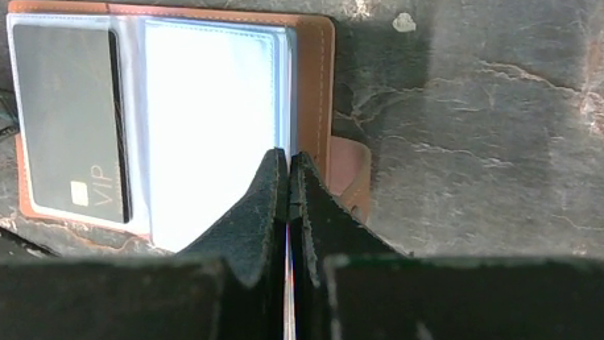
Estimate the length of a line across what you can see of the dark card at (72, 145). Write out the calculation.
Real span ≈ 8.4 cm
Edge pixels: (64, 27), (77, 213)
Span in pixels = sqrt((77 - 64)^2 + (213 - 27)^2) = 186 px
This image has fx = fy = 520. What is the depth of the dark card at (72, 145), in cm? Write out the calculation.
Distance = focal length * real span / span in pixels = 520 * 8.4 / 186 = 23.5 cm
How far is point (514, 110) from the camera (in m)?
0.153
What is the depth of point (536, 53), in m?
0.148
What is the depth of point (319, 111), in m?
0.175
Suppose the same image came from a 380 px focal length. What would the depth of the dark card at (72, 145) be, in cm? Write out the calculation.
Distance = focal length * real span / span in pixels = 380 * 8.4 / 186 = 17.2 cm
